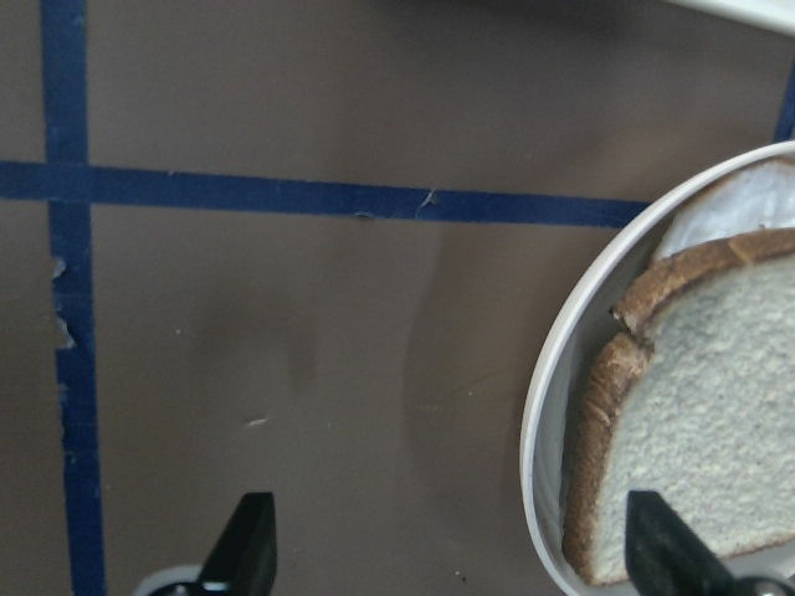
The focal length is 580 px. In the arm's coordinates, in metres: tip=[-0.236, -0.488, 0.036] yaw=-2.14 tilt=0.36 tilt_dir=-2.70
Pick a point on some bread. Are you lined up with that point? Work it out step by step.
Bread: at (688, 406)
Where the gripper would land: (396, 428)
Gap right in the picture ≈ 0.090 m
Gap up in the picture ≈ 0.010 m
Picture right, in the arm's axes = (cos(yaw), sin(yaw)) = (cos(-2.14), sin(-2.14)) = (-0.539, -0.842)
Picture up, in the arm's axes = (-sin(yaw), cos(yaw)) = (0.842, -0.539)
Move = gap right * picture right + gap up * picture up = 0.090 * (-0.539, -0.842) + 0.010 * (0.842, -0.539) = (-0.040, -0.081) m
Target = tip + move = (-0.236, -0.488) + (-0.040, -0.081) = (-0.276, -0.569) m
Length of the move = sqrt((-0.040)^2 + (-0.081)^2) = 0.090 m
Lined up (within 0.02 m)? 0.090 >= 0.02, so no
